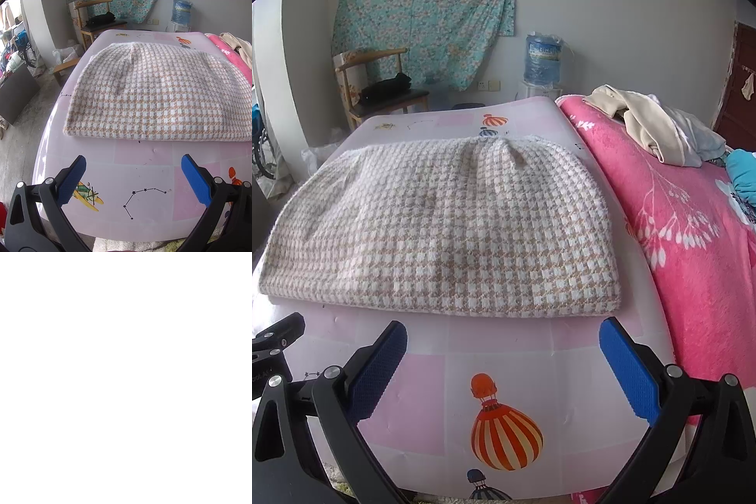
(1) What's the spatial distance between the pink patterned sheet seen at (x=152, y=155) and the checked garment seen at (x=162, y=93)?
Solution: 4.2 inches
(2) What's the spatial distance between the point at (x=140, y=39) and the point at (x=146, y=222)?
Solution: 23.2 inches
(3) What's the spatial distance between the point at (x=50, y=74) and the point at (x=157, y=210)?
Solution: 64.3 inches
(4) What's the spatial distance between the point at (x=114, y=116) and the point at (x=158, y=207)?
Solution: 6.5 inches
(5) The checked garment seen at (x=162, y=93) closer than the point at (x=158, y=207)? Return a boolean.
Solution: False
